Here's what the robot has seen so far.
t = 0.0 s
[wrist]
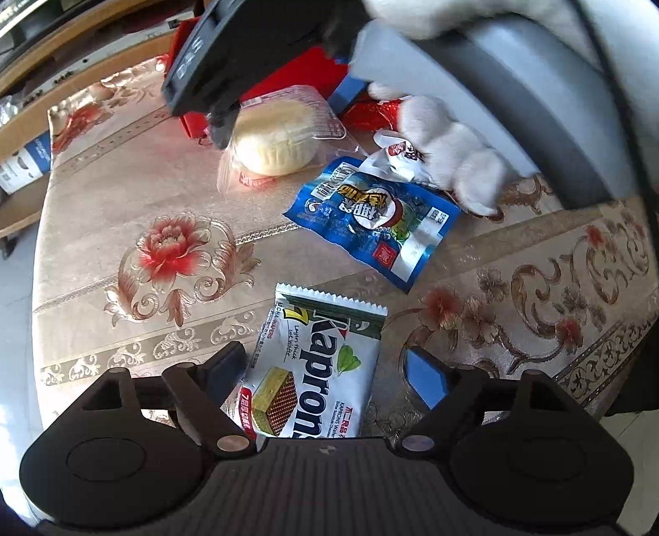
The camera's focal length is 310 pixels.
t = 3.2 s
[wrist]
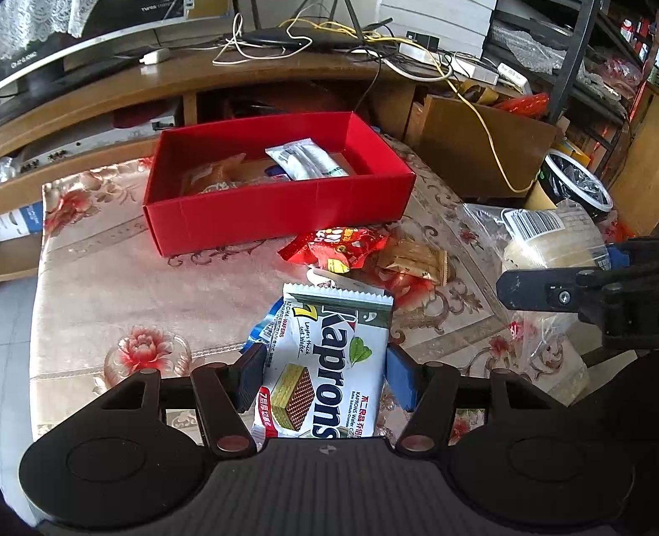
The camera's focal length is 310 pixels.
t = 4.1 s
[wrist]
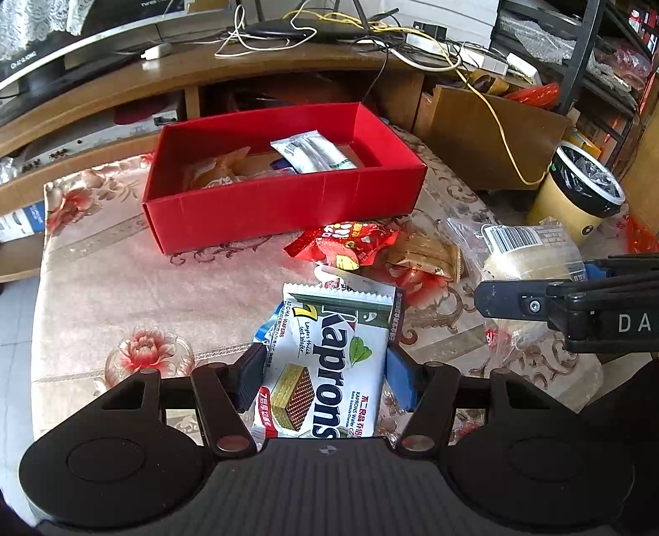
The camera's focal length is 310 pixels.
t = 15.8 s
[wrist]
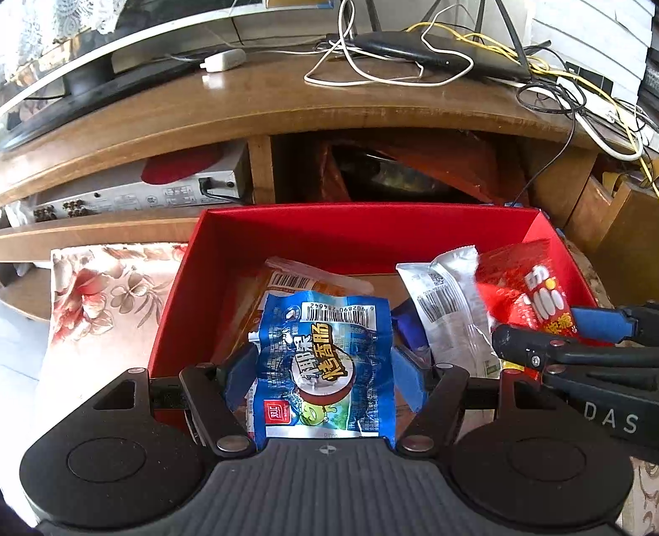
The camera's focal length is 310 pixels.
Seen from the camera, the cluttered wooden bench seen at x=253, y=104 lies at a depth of 216 millimetres.
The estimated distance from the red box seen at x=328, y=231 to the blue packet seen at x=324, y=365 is 123 millimetres.
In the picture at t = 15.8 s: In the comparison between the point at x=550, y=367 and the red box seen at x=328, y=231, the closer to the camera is the point at x=550, y=367.
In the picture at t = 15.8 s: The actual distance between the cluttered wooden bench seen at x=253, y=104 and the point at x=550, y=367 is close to 247 millimetres.
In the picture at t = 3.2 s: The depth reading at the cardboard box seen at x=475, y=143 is 566 millimetres.
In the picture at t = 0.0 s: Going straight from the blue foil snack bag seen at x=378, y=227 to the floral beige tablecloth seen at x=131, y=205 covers 181 millimetres.
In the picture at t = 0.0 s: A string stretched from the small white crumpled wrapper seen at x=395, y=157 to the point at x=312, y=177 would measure 59 millimetres.
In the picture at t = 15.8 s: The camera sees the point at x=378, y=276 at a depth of 262 millimetres.
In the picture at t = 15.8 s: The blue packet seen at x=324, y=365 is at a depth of 137 millimetres.
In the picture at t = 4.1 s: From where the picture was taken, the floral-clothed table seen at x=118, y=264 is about 274 millimetres away.
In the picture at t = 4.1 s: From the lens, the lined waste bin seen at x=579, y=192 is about 582 millimetres away.
